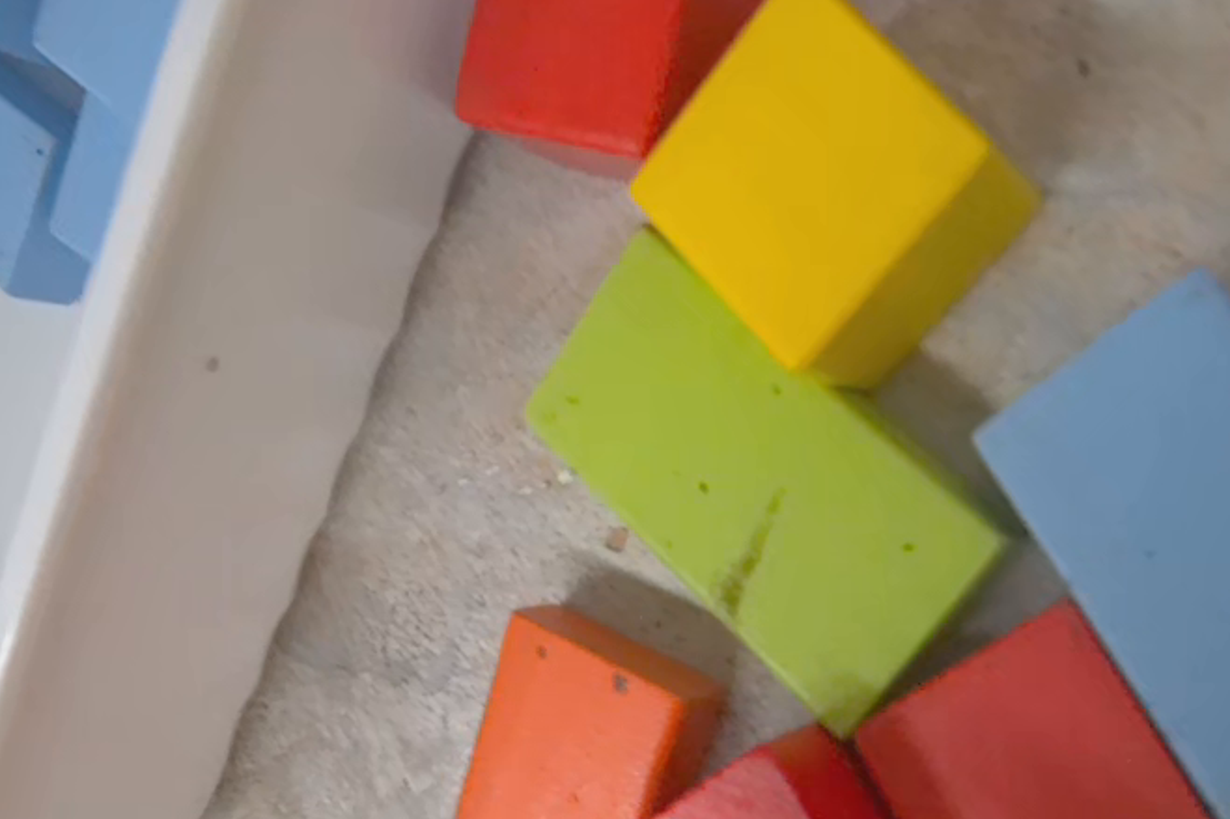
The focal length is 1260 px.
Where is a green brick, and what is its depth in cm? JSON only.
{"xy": [792, 508], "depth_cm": 15.5}
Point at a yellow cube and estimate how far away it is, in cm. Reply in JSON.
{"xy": [829, 189], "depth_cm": 13.7}
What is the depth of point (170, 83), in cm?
13.3
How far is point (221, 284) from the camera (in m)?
0.15
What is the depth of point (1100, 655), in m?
0.14
